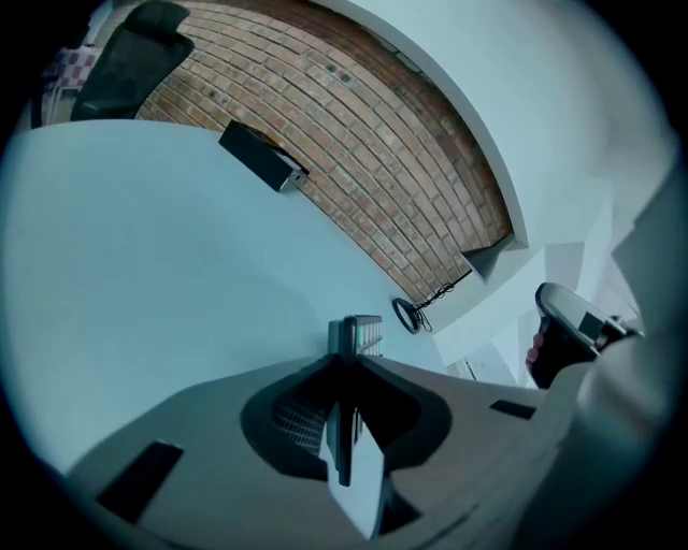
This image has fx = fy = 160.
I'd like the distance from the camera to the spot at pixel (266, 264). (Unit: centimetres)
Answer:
21.5 centimetres
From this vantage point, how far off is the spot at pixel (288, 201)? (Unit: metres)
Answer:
0.423 metres
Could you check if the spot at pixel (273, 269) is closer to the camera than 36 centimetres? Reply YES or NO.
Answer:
YES
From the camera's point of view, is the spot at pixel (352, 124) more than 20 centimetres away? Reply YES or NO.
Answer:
YES
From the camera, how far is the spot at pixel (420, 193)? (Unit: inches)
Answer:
22.4 inches
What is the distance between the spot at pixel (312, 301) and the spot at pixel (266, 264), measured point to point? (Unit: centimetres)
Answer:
8.7 centimetres
